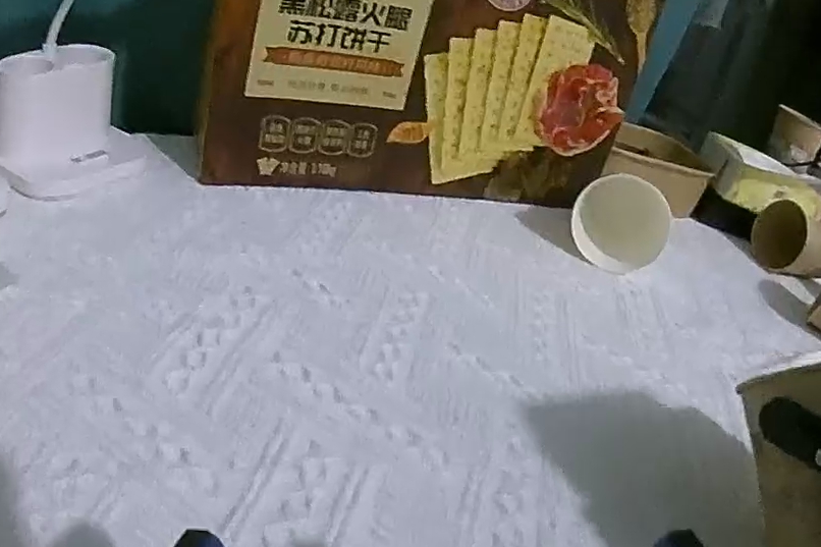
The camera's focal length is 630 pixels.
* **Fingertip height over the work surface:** 7.4 centimetres
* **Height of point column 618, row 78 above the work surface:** 12.3 centimetres
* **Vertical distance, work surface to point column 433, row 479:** 0.0 centimetres
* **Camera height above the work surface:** 17.9 centimetres
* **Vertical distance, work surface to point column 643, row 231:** 3.6 centimetres
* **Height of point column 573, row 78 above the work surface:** 11.3 centimetres
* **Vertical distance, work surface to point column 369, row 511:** 0.0 centimetres
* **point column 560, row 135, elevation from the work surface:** 6.4 centimetres
